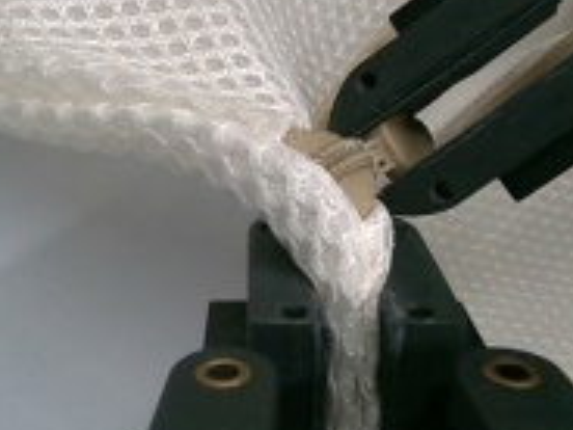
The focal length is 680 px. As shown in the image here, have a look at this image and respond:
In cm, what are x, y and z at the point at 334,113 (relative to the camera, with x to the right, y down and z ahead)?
(0.7, -1.4, 9.4)

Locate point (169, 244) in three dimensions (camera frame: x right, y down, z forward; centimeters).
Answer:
(-2.5, 0.6, 14.2)

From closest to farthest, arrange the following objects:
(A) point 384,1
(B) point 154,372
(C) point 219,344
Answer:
(C) point 219,344 → (B) point 154,372 → (A) point 384,1

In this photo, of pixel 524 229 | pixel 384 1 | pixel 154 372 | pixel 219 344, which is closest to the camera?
pixel 219 344

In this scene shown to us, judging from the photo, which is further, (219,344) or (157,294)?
(157,294)

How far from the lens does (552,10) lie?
0.313 ft

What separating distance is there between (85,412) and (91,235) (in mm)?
36

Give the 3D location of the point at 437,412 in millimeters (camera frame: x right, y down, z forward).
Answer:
(16, 21, 72)

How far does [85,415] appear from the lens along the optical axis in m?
0.116

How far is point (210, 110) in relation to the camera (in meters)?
0.084

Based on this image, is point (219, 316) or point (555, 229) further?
point (555, 229)

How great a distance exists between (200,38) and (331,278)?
41mm

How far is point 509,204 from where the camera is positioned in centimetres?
18.1

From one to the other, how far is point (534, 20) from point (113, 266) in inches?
3.43

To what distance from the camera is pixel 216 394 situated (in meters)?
0.063

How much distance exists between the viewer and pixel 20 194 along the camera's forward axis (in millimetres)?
134

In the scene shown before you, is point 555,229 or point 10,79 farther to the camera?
point 555,229

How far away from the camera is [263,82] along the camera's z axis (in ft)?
0.320

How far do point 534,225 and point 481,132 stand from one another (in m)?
0.092

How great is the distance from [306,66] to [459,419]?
0.098 meters

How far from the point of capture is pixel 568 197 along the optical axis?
0.623 feet

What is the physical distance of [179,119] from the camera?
0.081 m

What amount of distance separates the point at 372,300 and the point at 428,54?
3.4 centimetres
